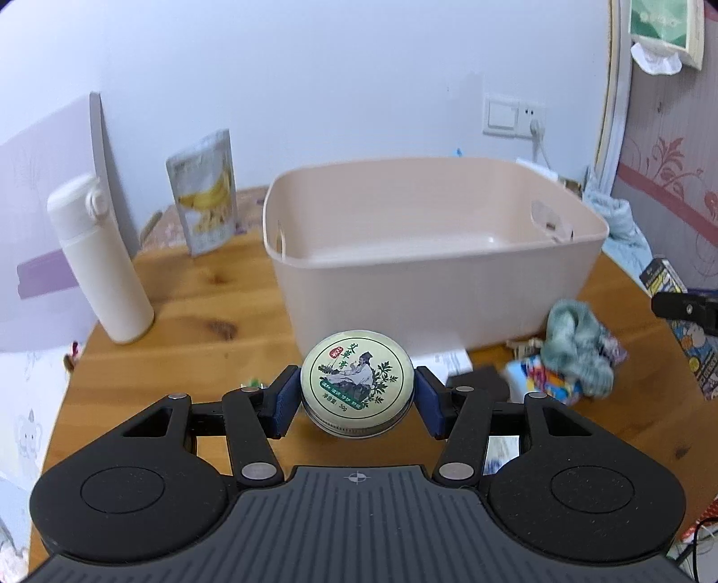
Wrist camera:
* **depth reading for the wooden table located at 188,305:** 35 centimetres
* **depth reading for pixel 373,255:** 40 centimetres
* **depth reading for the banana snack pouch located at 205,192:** 40 centimetres
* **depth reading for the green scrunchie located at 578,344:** 23 centimetres
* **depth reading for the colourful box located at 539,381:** 23 centimetres
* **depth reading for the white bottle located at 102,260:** 25 centimetres
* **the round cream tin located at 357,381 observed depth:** 13 centimetres
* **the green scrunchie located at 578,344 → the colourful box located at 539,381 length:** 5 centimetres
